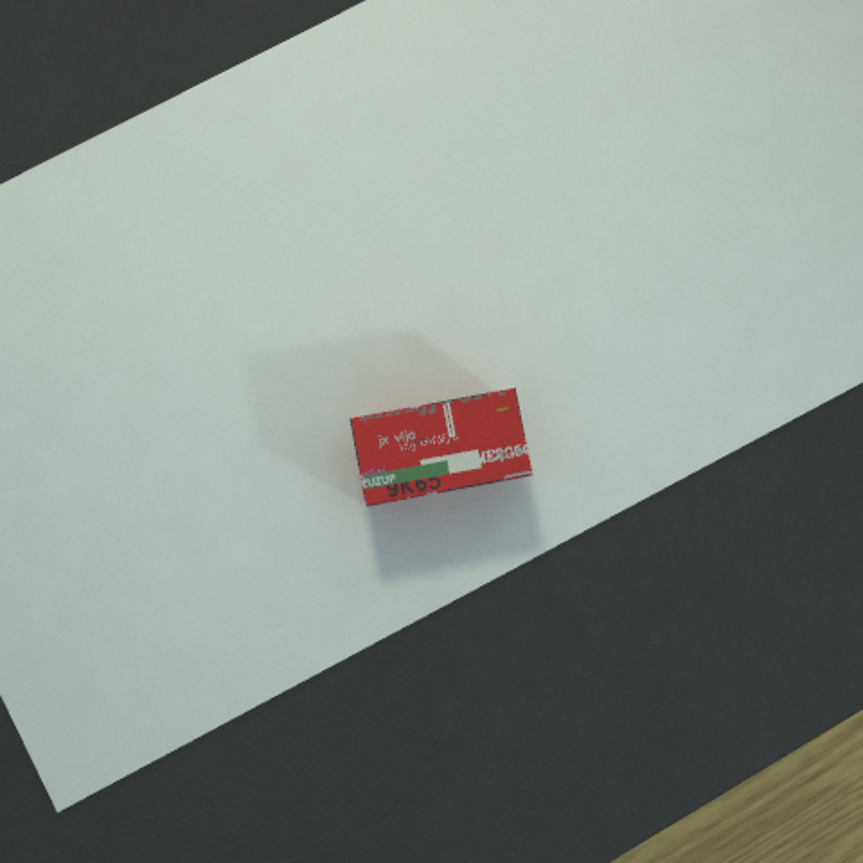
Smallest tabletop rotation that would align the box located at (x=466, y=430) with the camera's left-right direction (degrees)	11
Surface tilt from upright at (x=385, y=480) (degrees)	90
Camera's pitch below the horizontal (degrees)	85
